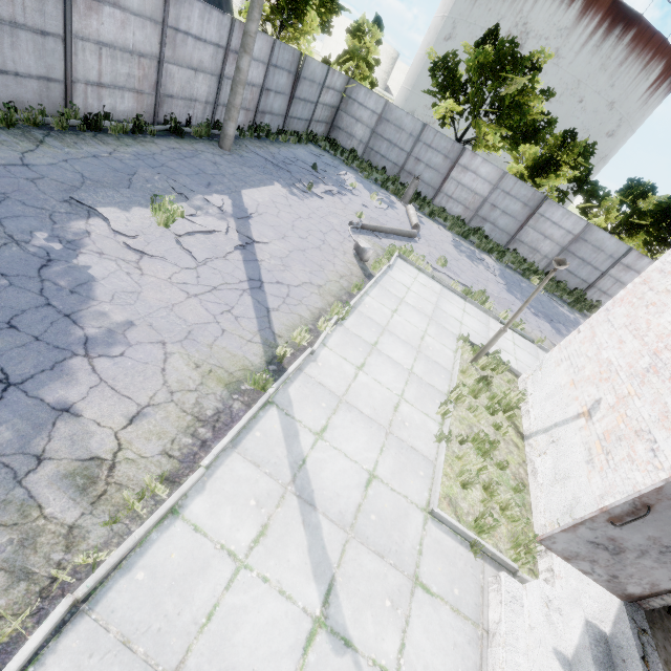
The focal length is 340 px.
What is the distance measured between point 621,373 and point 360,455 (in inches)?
201

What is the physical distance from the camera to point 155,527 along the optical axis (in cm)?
356

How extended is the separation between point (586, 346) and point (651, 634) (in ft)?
17.8

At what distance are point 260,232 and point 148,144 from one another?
15.8ft

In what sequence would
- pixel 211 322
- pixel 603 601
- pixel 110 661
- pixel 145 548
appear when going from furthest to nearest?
pixel 211 322 → pixel 603 601 → pixel 145 548 → pixel 110 661

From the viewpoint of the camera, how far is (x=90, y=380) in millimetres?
4379

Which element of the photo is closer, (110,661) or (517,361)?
(110,661)

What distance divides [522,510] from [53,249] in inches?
369

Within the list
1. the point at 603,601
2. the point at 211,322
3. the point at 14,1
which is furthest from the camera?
the point at 14,1

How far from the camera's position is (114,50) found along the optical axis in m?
9.26

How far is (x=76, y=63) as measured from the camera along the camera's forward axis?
8.67m

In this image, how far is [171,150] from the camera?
10.7m

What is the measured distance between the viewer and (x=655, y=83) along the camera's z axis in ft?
212

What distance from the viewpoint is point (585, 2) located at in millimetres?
57094

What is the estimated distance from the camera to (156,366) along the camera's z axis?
4938mm

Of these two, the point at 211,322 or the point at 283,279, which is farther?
the point at 283,279

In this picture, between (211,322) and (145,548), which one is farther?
(211,322)

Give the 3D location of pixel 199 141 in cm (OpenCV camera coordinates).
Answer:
(-502, -719, 1240)

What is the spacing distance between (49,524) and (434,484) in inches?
195

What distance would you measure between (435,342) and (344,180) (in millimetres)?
11767

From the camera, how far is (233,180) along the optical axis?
11.1m

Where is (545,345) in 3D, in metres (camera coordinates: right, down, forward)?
(7.93, 0.38, 12.66)

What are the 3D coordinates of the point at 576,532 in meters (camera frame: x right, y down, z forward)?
(2.72, 2.22, 3.79)
